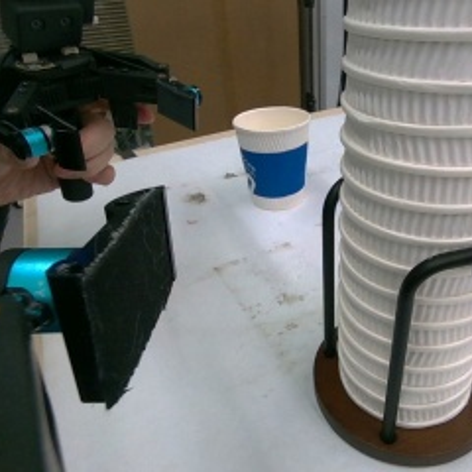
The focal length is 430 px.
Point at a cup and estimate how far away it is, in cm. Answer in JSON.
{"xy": [286, 144], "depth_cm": 42.4}
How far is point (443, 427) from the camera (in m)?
0.225
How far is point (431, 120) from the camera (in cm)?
14.4
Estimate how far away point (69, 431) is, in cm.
24.7
